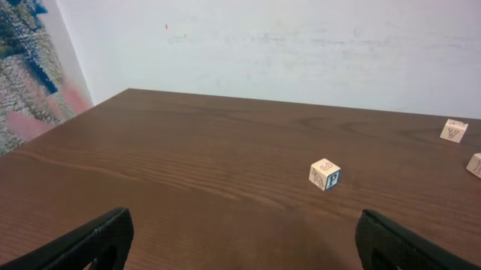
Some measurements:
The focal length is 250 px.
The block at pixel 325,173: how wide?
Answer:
Approx. 47 mm
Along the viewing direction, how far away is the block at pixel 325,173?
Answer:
Approx. 339 mm
